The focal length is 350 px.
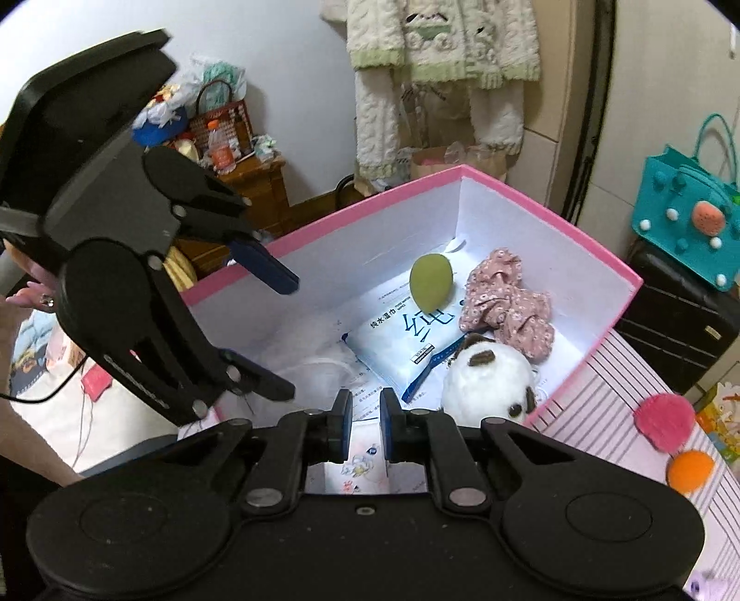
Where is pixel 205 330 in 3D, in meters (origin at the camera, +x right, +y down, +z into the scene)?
(-0.123, 0.008, 0.246)

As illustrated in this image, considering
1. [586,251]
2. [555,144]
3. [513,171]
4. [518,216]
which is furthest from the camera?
[513,171]

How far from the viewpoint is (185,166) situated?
0.540 ft

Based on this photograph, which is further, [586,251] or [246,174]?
[246,174]

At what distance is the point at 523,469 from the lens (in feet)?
0.219

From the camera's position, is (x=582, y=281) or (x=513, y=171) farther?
(x=513, y=171)

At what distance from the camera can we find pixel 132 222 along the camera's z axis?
0.409 feet

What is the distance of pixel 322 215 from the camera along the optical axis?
1.532m

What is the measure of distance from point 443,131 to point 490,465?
1.357 m

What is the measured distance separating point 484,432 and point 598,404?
9.09 inches

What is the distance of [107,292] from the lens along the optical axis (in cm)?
10.5

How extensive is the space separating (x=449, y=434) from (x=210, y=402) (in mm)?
100

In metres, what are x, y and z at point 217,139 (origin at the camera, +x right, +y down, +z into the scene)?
(-0.432, -0.529, 0.841)

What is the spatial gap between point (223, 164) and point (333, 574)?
105.9cm

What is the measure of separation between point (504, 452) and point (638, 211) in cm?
77.1

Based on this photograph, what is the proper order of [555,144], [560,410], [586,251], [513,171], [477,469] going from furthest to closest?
[513,171], [555,144], [560,410], [586,251], [477,469]

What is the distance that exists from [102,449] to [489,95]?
1307 mm

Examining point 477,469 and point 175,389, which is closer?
point 477,469

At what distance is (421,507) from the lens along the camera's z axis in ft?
0.193

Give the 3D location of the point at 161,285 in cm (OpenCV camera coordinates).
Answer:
(-8.7, -1.5, 12.8)

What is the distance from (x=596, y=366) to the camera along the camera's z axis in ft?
0.881

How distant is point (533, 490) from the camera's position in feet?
0.188

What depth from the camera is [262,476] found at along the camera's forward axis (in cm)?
6.9
